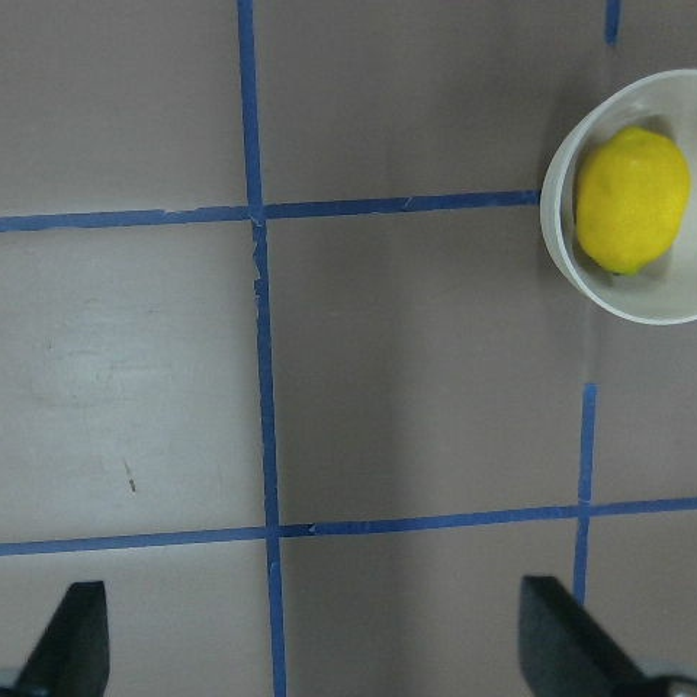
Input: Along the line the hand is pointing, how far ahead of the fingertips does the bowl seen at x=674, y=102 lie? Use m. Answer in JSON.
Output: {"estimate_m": 0.282}
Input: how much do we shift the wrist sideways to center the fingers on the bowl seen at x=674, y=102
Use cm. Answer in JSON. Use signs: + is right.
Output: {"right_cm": 25.2}
